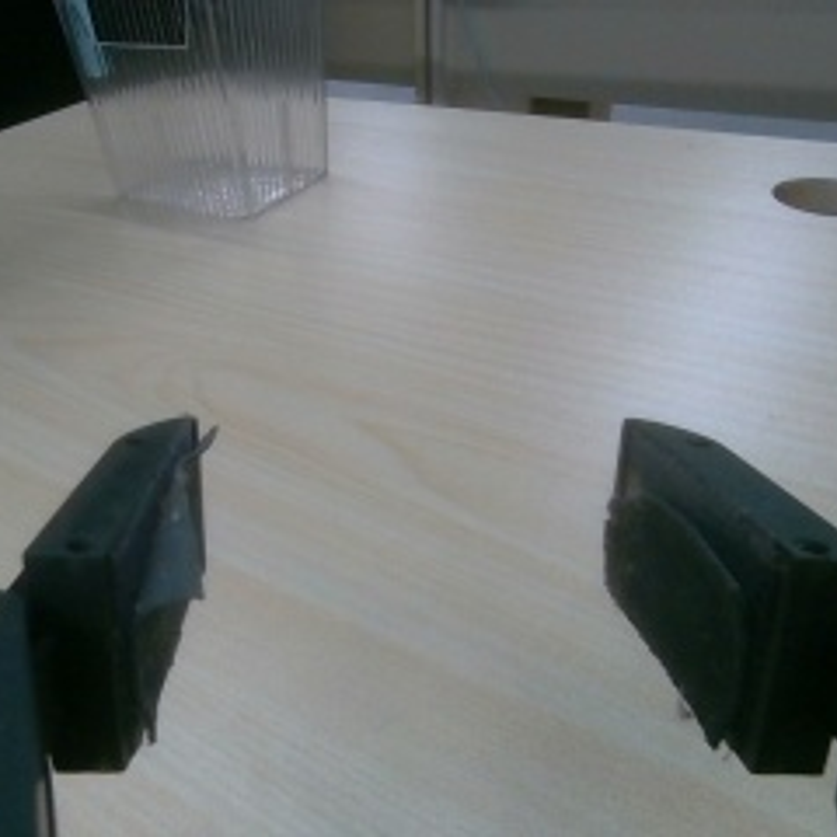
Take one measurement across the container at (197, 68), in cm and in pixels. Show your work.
Actual size ≈ 12.2 cm
Edge pixels: (92, 108), (322, 108)
Apparent size = 322 - 92 = 230 px
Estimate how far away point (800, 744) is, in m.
0.071
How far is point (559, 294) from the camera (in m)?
0.310
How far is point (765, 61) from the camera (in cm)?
140.2
